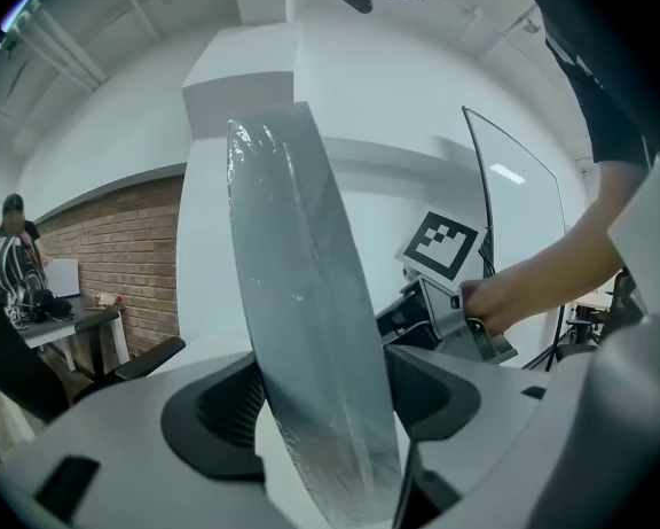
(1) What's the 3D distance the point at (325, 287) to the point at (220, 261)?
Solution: 20.9 in.
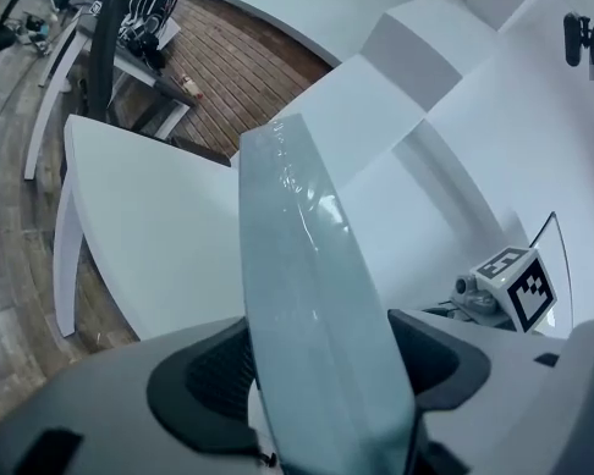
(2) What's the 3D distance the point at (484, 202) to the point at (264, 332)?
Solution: 38.5 in.
